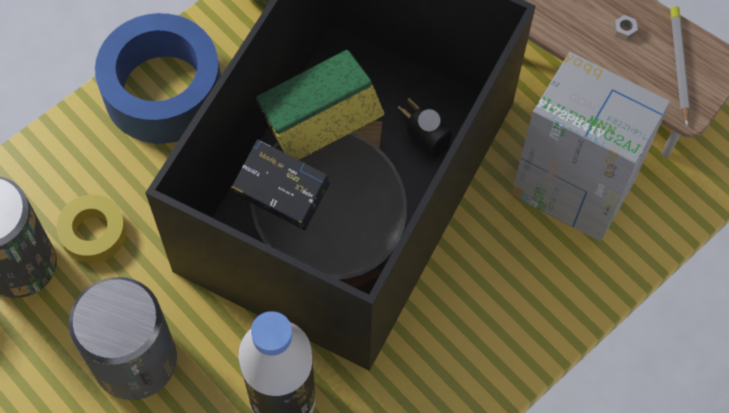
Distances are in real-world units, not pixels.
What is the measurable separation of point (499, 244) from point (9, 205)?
0.433 m

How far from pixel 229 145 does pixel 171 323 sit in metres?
0.165

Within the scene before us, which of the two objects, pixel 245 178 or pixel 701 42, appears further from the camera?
pixel 701 42

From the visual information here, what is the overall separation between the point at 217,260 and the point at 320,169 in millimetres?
143

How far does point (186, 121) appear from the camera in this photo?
120.4cm

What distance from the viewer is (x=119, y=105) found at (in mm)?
1189

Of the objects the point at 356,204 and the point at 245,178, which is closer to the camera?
the point at 245,178

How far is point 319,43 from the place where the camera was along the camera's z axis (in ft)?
4.160

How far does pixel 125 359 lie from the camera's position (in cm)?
102.7

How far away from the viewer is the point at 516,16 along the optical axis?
1.111 meters

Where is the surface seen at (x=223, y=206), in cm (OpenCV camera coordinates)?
(-13.0, 0.0, 119.7)

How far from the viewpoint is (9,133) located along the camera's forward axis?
89.88 inches

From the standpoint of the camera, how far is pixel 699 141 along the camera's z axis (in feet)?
4.046

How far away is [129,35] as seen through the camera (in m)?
1.220

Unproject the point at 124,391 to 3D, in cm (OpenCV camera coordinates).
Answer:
(-20.3, 15.6, 109.8)

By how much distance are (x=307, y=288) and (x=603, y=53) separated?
0.373 m

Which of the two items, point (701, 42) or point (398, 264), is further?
point (701, 42)
